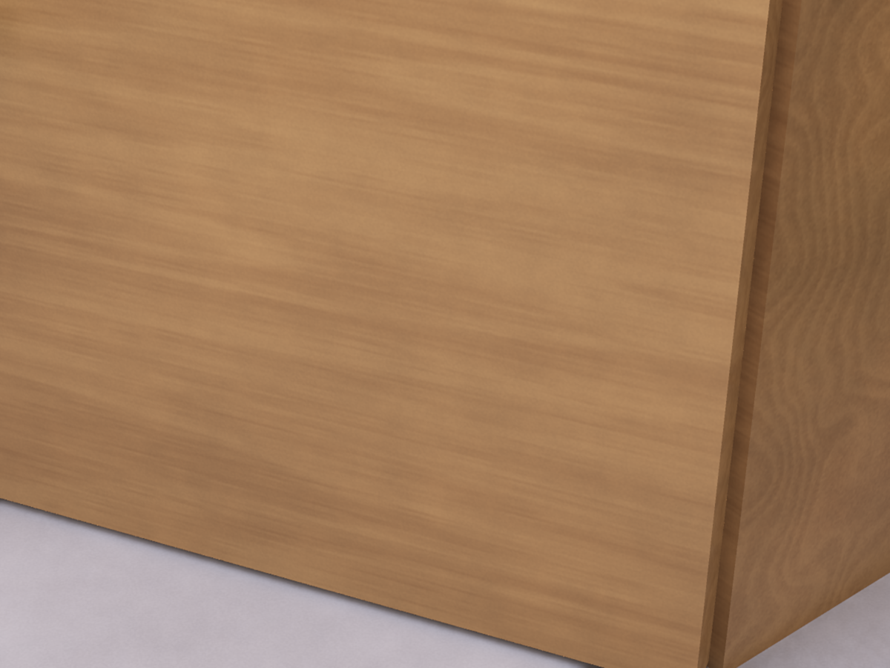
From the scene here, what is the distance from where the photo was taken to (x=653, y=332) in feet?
1.540

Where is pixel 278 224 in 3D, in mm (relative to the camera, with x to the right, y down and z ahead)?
(-44, -29, 498)

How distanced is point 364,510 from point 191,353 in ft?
0.216

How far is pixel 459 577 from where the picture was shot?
534 millimetres

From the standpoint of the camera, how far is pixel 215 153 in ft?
1.625

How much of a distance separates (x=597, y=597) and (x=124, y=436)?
14.9 cm

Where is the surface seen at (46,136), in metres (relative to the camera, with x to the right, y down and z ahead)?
(-0.109, -0.054, 0.515)

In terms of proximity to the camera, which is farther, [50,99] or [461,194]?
[50,99]

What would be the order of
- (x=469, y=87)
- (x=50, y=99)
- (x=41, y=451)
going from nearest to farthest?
(x=469, y=87), (x=50, y=99), (x=41, y=451)

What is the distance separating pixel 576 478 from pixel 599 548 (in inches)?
0.89

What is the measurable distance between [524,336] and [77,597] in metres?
0.166

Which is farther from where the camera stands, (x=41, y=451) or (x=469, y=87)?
(x=41, y=451)

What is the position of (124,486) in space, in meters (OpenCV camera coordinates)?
(-0.096, 0.046, 0.569)

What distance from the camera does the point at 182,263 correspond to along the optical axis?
20.38 inches

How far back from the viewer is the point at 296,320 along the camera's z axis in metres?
0.512

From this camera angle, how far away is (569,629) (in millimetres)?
527

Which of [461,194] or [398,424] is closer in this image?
[461,194]

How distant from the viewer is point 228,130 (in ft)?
1.607

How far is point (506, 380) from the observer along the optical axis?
1.621 ft

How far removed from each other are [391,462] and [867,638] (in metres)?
0.148

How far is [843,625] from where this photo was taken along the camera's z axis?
1.807ft

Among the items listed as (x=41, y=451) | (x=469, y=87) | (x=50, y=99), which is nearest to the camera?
(x=469, y=87)

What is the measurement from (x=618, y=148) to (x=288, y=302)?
110mm
